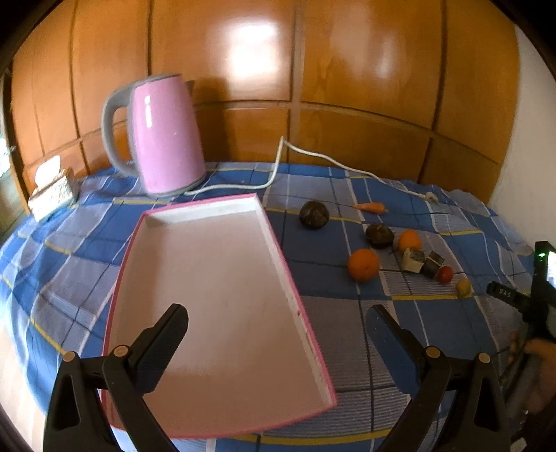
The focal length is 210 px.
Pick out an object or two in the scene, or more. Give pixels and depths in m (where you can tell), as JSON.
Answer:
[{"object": "tissue box", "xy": [52, 190]}, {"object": "plug", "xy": [431, 197], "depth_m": 0.397}, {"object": "shallow pink-rimmed white tray", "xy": [306, 334], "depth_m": 0.169}, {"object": "small carrot", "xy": [370, 207], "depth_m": 0.361}, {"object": "small yellow fruit", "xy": [463, 286]}, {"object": "pink electric kettle", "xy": [163, 136], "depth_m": 0.305}]

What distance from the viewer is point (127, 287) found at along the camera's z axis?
201 mm

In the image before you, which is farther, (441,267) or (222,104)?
(222,104)

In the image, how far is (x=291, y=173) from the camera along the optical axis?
459mm

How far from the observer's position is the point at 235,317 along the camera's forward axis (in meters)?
0.197

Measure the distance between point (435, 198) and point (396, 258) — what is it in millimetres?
265

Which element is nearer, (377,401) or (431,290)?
(377,401)

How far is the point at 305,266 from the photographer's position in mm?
259

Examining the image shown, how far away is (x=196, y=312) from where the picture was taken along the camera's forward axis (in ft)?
0.650

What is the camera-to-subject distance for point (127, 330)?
6.71 inches

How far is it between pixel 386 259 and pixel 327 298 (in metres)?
0.119

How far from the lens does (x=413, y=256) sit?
0.241 meters

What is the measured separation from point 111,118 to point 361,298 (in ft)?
1.593

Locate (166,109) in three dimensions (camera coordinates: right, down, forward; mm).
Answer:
(-189, -230, 281)

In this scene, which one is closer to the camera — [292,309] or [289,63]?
[292,309]

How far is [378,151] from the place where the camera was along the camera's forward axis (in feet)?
1.537

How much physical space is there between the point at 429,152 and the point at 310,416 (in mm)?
639

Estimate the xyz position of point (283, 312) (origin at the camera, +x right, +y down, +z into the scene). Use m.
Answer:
(0.007, 0.069, 0.203)
